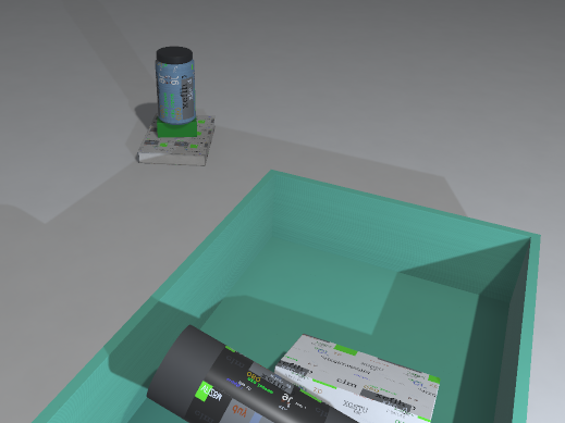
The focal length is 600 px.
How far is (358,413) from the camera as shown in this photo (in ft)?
1.967

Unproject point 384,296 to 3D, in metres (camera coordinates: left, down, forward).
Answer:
(-0.148, 0.123, 0.871)

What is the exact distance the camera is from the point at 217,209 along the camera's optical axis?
3.452 feet

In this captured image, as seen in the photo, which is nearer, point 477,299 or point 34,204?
point 477,299

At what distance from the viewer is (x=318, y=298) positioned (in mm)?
860

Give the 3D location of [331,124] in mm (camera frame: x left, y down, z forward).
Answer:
(-113, -202, 1385)

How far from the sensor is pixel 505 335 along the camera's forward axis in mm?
812

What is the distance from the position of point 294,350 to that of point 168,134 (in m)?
0.687

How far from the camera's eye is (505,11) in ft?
7.950

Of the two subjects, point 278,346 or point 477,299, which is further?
point 477,299

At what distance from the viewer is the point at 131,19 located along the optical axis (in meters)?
2.053

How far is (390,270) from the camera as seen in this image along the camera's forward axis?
924 millimetres

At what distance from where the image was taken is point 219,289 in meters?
0.825

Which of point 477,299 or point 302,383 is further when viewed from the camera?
point 477,299

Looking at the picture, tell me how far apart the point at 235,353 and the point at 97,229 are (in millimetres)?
507

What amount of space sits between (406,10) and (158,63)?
1.505 m

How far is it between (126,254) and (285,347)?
12.12 inches
